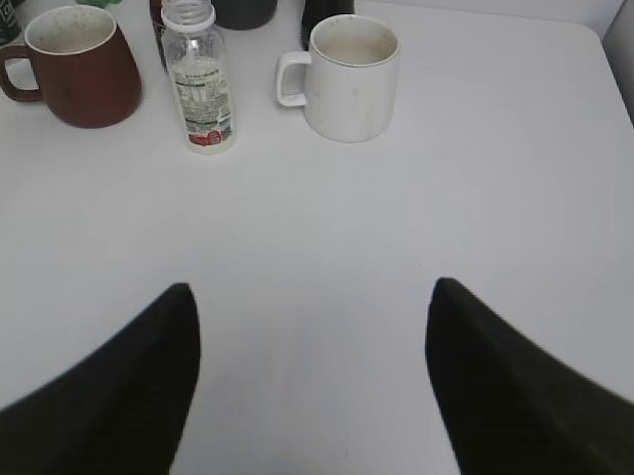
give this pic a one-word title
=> tabletop
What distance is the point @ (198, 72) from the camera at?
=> 39.0 centimetres
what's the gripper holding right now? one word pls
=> nothing
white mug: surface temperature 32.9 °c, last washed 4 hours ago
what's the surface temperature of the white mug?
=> the white mug's surface temperature is 32.9 °c.
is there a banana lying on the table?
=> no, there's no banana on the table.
